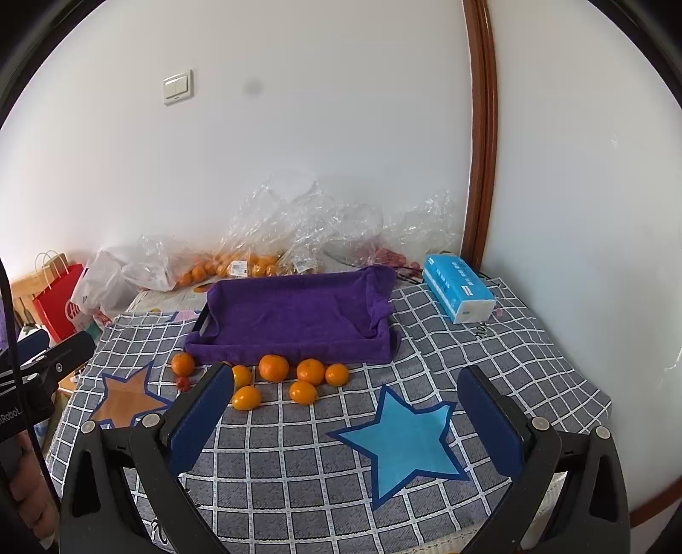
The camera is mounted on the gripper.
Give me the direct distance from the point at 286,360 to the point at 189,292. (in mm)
Around 362 mm.
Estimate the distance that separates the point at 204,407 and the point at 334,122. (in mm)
Around 642 mm.
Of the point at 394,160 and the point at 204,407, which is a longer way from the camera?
The point at 394,160.
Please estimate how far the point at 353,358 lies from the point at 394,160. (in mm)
Around 500 mm.
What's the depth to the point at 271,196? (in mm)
Around 532 mm.
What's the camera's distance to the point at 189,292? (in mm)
Around 554 mm.
